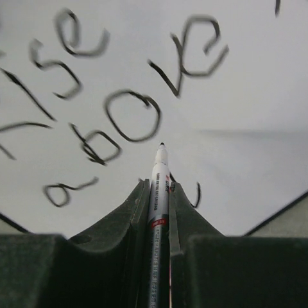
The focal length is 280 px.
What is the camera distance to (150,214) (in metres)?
0.114

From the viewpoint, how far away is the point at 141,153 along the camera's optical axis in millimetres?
226

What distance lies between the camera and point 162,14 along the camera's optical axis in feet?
0.588

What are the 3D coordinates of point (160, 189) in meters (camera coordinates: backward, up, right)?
(-0.130, -0.016, 0.003)

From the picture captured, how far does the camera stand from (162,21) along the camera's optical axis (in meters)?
0.181

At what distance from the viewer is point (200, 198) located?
0.817 ft

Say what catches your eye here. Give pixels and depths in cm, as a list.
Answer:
- marker [160, 162]: 16.1 cm

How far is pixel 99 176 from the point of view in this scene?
0.236m

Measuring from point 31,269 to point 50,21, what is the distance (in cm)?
18.8

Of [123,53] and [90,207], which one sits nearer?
[123,53]

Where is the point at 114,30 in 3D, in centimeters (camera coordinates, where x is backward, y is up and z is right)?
(-18.5, 8.2, -2.6)

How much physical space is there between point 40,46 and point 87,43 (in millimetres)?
31

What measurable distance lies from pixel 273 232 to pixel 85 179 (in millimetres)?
202

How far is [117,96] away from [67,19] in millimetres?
59

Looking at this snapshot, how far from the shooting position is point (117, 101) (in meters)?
0.206

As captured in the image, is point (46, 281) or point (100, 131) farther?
point (100, 131)

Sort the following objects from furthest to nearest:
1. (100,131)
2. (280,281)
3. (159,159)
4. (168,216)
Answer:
(100,131), (159,159), (168,216), (280,281)

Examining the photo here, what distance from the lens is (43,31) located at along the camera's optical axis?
7.35 inches
